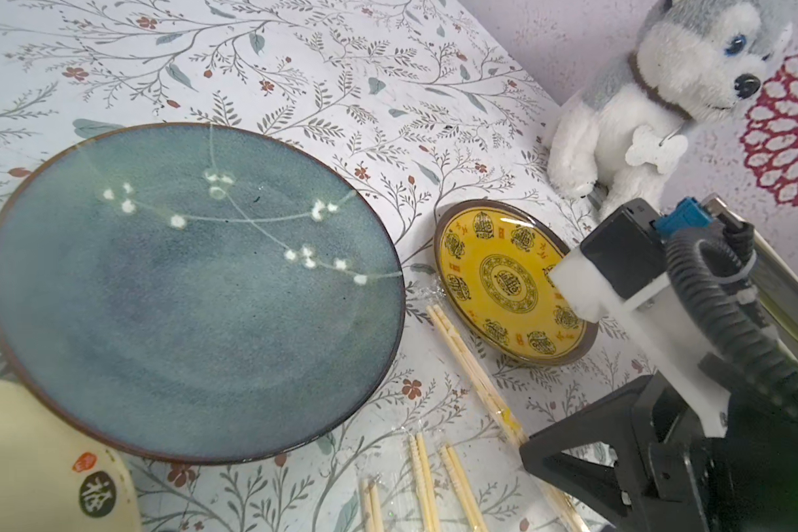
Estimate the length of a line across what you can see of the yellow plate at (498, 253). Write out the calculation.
Physical size ≈ 14.7 cm
Edges: (481, 200), (541, 364)
Size in the image = sqrt((541 - 481)^2 + (364 - 200)^2) = 175 px
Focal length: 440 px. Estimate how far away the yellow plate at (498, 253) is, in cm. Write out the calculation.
Distance = focal length * physical size / size in the image = 440 * 14.7 / 175 = 37.0 cm
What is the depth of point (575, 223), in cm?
46.0
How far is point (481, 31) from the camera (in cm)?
62.5
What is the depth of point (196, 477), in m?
0.20
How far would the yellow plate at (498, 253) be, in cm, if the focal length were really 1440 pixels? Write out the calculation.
Distance = focal length * physical size / size in the image = 1440 * 14.7 / 175 = 121.0 cm
